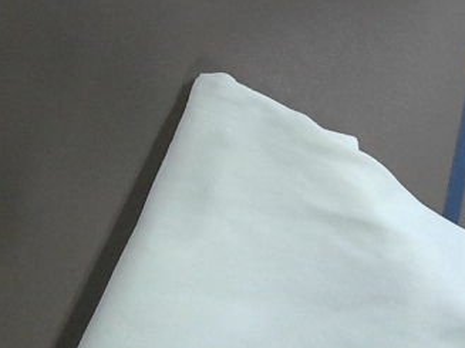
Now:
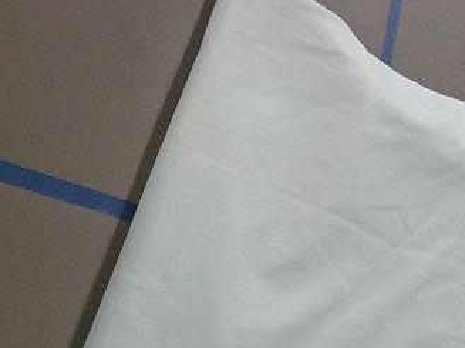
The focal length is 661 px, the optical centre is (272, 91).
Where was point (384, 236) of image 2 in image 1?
out of view
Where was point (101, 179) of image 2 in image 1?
out of view
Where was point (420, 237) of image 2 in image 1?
out of view
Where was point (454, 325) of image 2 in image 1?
out of view
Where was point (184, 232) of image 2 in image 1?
out of view
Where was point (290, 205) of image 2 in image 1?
out of view
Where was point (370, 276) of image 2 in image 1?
out of view
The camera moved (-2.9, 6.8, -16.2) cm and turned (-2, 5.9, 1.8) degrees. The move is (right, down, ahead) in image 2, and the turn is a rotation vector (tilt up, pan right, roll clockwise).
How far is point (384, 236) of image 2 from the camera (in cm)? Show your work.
Same point in image 1: out of view, so can't triangulate
Depth ≈ 43.5 cm
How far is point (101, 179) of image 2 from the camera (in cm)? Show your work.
Same point in image 1: out of view, so can't triangulate
Depth ≈ 34.6 cm
